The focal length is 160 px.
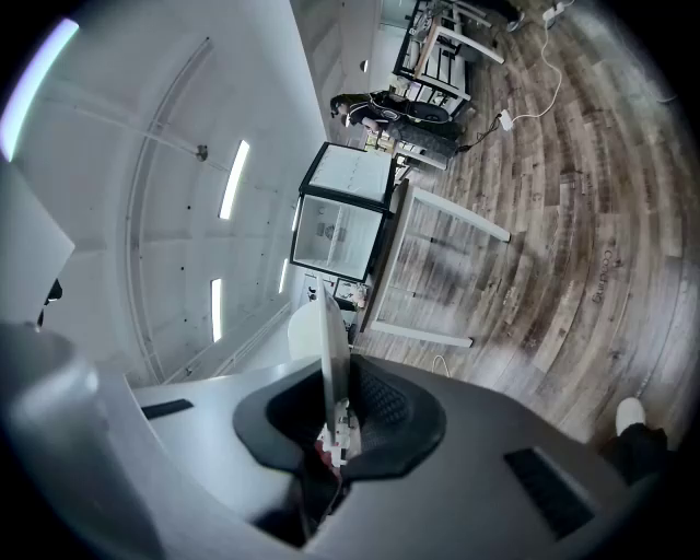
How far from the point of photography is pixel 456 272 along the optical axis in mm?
1283

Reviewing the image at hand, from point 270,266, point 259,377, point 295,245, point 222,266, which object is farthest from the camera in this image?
point 270,266

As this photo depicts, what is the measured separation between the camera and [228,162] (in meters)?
2.20

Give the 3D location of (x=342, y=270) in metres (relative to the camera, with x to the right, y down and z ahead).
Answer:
(-0.033, -0.040, 0.978)

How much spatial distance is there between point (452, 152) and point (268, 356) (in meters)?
5.40

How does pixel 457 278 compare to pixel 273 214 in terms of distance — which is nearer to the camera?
pixel 457 278

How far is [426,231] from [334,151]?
171.6cm

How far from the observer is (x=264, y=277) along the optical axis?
185.75 inches

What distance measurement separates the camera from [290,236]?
5.16 meters

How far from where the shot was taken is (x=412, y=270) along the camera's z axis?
2.25 meters

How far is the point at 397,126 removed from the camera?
147.3cm

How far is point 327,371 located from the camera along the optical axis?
0.08 meters

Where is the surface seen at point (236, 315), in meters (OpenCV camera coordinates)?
(-3.054, 1.048, 3.961)

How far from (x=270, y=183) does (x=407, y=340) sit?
173.60 inches

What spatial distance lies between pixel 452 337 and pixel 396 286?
6.054 ft

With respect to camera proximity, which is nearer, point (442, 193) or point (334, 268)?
point (334, 268)

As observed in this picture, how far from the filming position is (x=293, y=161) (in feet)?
12.31
